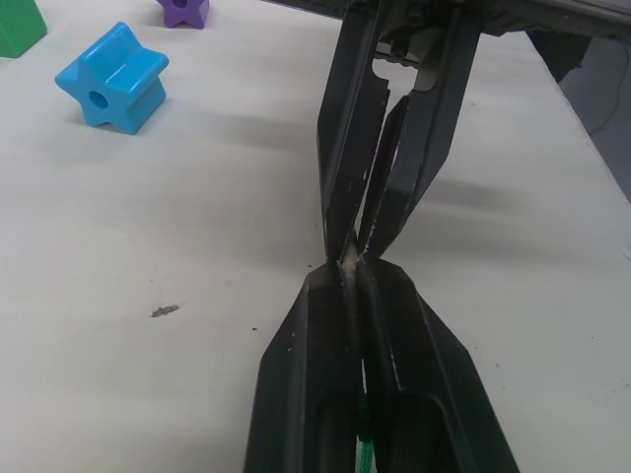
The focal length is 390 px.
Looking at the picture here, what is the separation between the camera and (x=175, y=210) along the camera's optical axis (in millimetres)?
132

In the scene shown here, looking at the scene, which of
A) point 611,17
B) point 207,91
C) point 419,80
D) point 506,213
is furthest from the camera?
point 207,91

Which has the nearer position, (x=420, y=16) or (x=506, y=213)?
(x=420, y=16)

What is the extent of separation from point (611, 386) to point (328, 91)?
11.0 centimetres

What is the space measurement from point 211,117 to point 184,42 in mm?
70

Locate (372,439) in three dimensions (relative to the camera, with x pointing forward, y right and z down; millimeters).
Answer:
(66, 10, 35)

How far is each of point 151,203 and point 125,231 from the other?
0.53 inches

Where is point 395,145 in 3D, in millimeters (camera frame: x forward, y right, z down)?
(95, 20, -22)

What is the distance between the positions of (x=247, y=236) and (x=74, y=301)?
53 mm

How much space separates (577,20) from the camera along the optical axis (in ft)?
0.28

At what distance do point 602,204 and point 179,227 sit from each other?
159 millimetres

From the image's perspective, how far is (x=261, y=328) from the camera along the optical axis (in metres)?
0.11

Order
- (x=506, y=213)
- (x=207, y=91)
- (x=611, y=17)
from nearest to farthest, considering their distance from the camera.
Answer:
(x=611, y=17), (x=506, y=213), (x=207, y=91)

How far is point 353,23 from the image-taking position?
97 millimetres

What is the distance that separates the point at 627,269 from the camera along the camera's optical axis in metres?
0.13

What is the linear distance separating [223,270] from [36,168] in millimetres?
85

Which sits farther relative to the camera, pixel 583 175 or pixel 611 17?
pixel 583 175

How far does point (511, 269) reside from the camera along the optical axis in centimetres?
12.7

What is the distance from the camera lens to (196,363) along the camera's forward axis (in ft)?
0.33

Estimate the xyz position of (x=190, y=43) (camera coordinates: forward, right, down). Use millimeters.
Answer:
(205, -66, -102)

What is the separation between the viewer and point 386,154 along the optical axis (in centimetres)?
9.9

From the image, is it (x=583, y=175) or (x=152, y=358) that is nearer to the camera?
(x=152, y=358)

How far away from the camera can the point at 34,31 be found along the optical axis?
0.19 m
